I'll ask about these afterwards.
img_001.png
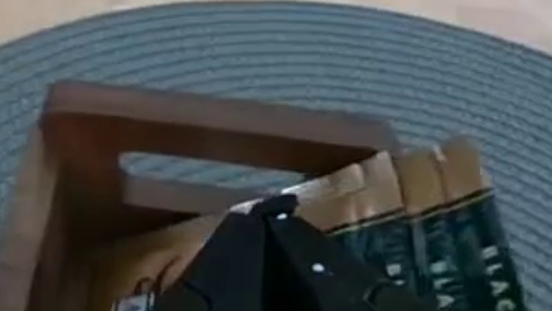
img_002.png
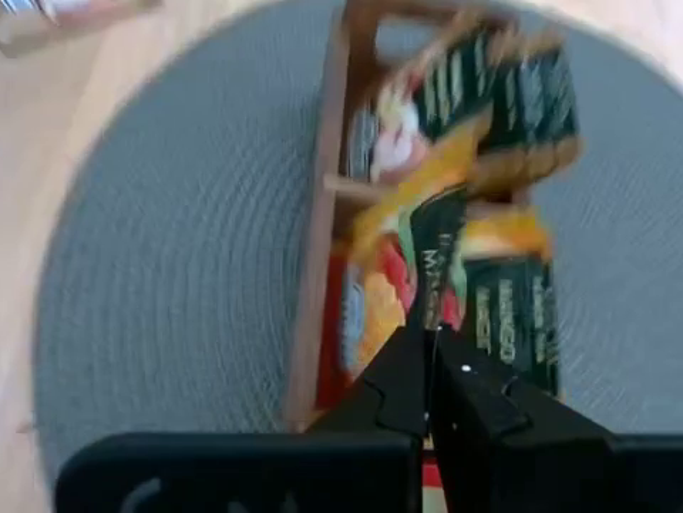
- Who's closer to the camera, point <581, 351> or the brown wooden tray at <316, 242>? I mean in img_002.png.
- The brown wooden tray at <316, 242>, I think.
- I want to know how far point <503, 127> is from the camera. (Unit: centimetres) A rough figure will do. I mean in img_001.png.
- Point <503, 127> sits about 22 centimeters away.
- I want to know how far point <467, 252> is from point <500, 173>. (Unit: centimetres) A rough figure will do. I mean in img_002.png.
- Approximately 3 centimeters.
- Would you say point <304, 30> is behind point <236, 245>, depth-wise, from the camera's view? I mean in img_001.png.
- Yep
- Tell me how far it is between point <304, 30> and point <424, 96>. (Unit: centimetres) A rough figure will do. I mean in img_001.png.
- I get 5 centimeters.
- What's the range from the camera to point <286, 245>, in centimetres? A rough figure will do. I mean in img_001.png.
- It's 9 centimeters away.
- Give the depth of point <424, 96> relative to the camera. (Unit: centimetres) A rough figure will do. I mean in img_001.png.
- 22 centimeters, roughly.
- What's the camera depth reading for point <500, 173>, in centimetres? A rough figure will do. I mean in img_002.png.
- Looks like 15 centimeters.
